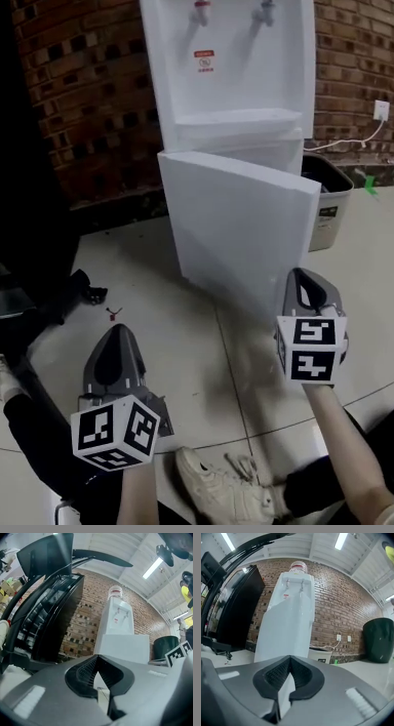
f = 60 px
**Question:** Distance of pixel (340, 641) from the lens?
A. 3416 millimeters B. 777 millimeters C. 1629 millimeters
**Answer:** B

**Question:** Distance of pixel (244, 587) from the lens?
A. 177 millimeters B. 86 millimeters C. 363 millimeters
**Answer:** C

**Question:** Distance of pixel (284, 589) from the lens?
A. 1693 millimeters B. 179 millimeters C. 801 millimeters D. 379 millimeters
**Answer:** D

